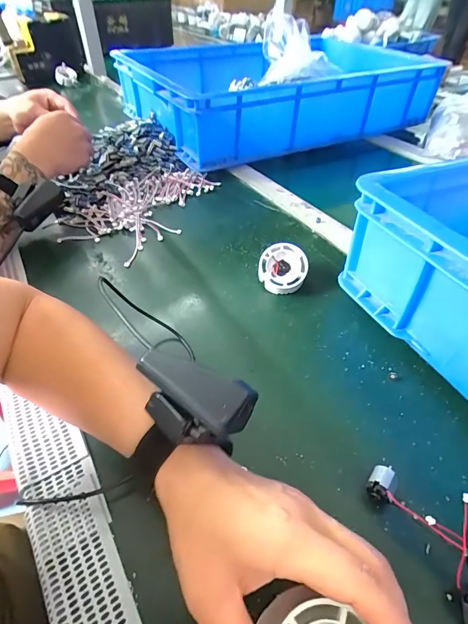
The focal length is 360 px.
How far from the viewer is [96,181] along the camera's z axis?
24.25 inches

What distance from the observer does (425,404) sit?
0.324m

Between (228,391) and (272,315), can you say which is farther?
(272,315)

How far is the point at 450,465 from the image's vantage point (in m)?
0.289

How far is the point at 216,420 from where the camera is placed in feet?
0.620

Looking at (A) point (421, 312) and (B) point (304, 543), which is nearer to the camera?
(B) point (304, 543)

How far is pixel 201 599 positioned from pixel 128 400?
0.389 feet

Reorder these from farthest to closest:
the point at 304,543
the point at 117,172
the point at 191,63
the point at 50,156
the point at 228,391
the point at 191,63 → the point at 117,172 → the point at 50,156 → the point at 228,391 → the point at 304,543

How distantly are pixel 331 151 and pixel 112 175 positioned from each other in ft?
1.374

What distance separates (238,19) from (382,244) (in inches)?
86.15

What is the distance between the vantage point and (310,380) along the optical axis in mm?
349

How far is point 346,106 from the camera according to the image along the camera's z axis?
0.704 m

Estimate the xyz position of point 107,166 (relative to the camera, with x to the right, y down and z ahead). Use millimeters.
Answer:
(-229, -263, 654)

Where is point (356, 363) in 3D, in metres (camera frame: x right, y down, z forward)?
(0.121, 0.050, 0.356)

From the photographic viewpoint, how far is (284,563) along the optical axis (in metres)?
0.157

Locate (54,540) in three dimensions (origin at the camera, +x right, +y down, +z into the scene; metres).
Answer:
(-0.129, 0.164, 0.260)

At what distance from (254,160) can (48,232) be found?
380 millimetres

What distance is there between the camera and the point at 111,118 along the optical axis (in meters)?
1.094

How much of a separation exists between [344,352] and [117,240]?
354 mm

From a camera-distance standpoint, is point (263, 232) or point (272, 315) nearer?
point (272, 315)

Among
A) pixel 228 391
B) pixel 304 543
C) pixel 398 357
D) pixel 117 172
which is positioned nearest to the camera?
pixel 304 543

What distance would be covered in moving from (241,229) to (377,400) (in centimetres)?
30.5

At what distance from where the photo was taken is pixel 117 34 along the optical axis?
1.424 m
